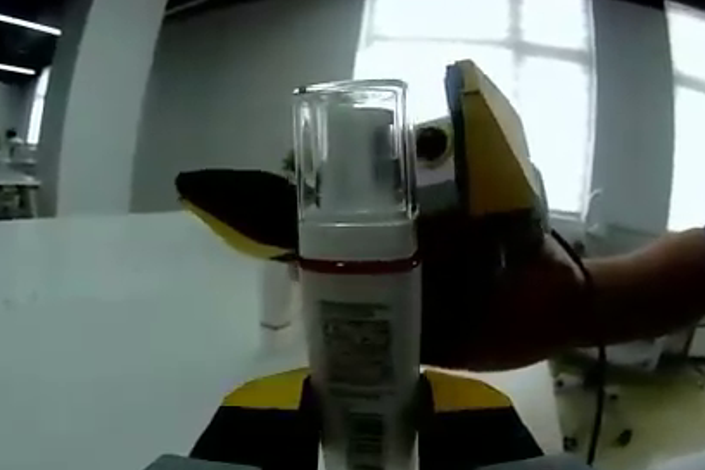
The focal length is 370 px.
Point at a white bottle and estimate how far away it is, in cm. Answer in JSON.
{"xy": [353, 140], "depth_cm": 8.0}
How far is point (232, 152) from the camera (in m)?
2.891
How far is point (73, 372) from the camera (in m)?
0.224
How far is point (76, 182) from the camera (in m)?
2.060
